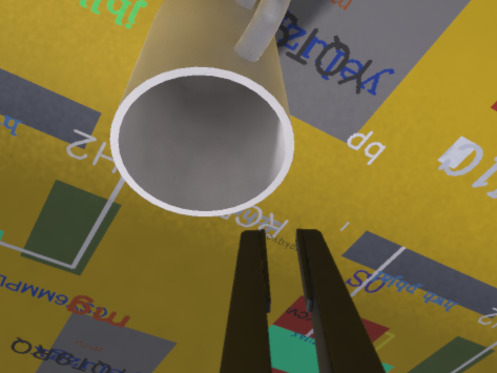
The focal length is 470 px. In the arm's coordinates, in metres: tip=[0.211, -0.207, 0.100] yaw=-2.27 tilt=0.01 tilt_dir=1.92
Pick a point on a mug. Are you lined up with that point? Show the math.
Mug: pixel (210, 119)
Where the gripper would land: (264, 90)
Gap right in the image ≈ -0.023 m
Gap up in the image ≈ -0.056 m
Image right, in the arm's axes = (cos(yaw), sin(yaw)) = (cos(-2.27), sin(-2.27)) = (-0.644, -0.765)
Image up, in the arm's axes = (-sin(yaw), cos(yaw)) = (0.765, -0.644)
Move = gap right × image right + gap up × image up = -0.023 × (-0.644, -0.765) + (-0.056) × (0.765, -0.644) = (-0.028, 0.054) m
Target = tip + move = (0.211, -0.207) + (-0.028, 0.054) = (0.183, -0.153) m
Length of the move = √((-0.028)² + 0.054²) = 0.061 m
Lined up (within 0.02 m)? 0.061 ≥ 0.02, so no
